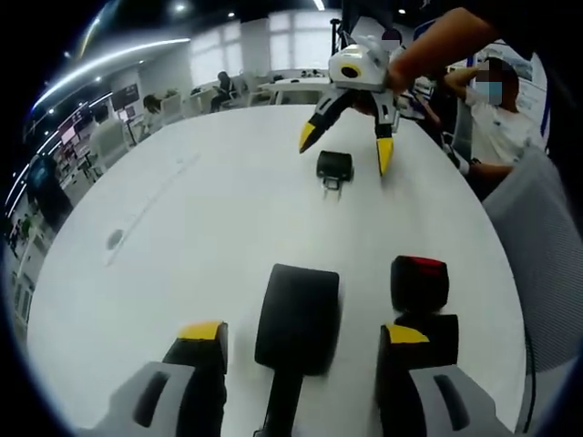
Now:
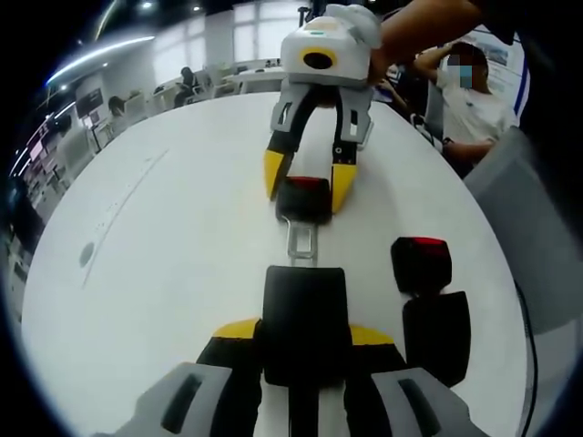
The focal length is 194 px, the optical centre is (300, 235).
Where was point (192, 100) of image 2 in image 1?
[229, 104]
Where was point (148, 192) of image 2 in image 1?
[180, 192]
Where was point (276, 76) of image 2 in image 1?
[312, 87]
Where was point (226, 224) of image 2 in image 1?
[246, 228]
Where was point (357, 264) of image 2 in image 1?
[357, 276]
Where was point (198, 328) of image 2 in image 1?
[207, 313]
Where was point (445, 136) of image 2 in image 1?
[473, 156]
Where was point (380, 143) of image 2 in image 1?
[401, 162]
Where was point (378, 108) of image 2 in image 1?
[406, 126]
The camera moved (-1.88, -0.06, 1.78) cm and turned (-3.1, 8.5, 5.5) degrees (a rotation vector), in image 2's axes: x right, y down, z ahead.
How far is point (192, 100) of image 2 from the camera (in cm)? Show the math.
In image 1: (229, 104)
Lens distortion: too large to triangulate
Depth ≈ 248.6 cm
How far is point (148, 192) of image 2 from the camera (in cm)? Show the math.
In image 1: (180, 192)
Lens distortion: too large to triangulate
Depth ≈ 21.3 cm
